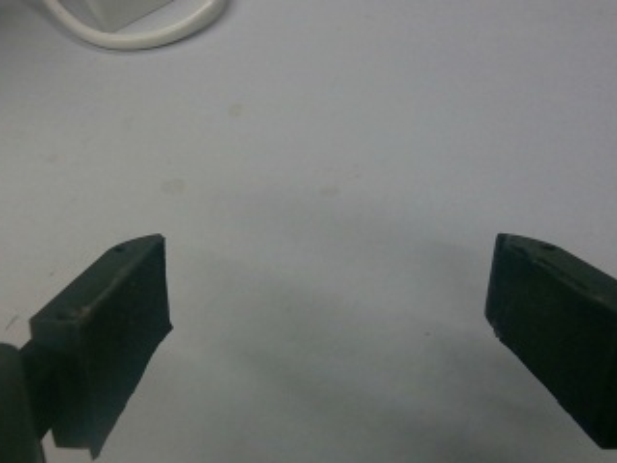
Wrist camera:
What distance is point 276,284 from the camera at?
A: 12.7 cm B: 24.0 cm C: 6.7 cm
A: 12.7 cm
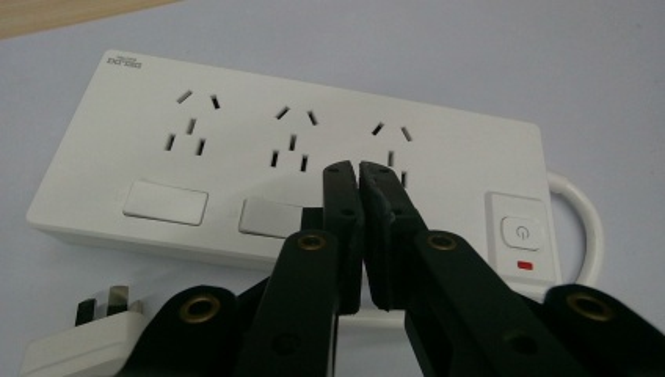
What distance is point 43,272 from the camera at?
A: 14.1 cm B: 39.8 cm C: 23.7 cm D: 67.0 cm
A: 14.1 cm
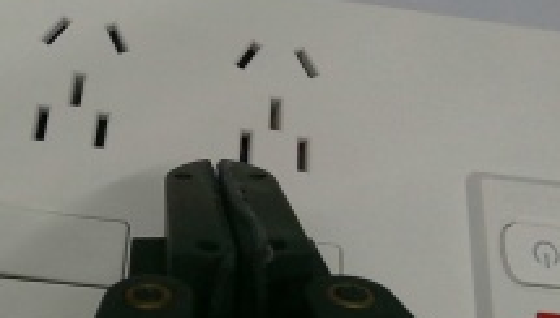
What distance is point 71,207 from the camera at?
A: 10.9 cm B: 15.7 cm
A: 10.9 cm
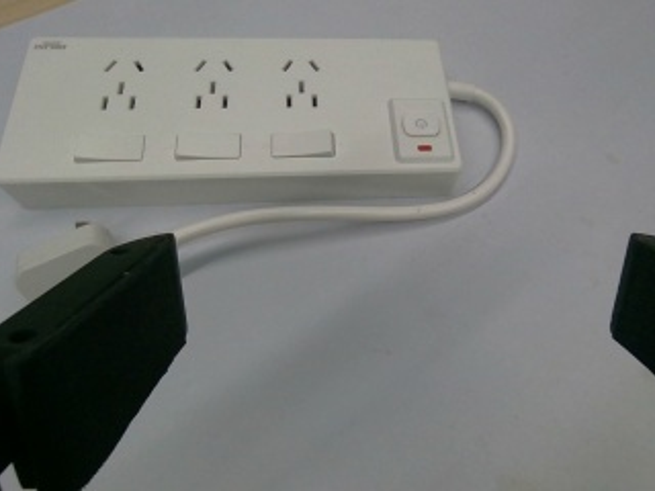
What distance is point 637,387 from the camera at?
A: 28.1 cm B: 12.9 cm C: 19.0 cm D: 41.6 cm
C: 19.0 cm
